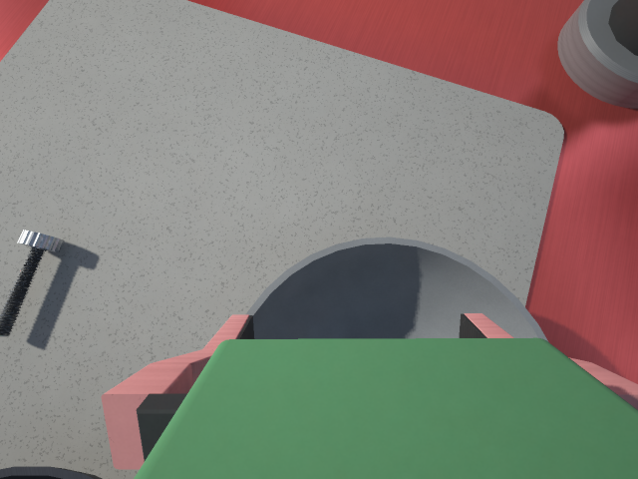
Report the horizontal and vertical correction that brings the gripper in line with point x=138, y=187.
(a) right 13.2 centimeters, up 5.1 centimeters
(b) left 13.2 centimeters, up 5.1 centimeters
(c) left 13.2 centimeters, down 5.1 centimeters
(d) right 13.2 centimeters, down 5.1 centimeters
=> (b) left 13.2 centimeters, up 5.1 centimeters
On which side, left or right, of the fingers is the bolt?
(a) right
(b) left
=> (b) left
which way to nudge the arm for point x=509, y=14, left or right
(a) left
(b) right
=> (b) right
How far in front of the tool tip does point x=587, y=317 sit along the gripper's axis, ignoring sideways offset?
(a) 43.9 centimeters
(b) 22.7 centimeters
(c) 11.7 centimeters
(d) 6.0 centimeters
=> (d) 6.0 centimeters
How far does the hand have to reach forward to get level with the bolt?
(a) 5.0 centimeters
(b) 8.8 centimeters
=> (a) 5.0 centimeters
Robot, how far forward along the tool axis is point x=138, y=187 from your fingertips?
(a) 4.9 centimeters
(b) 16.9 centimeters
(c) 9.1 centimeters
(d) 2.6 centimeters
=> (c) 9.1 centimeters
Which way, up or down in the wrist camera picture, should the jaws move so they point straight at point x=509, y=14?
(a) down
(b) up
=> (b) up
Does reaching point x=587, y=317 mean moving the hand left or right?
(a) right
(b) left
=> (a) right
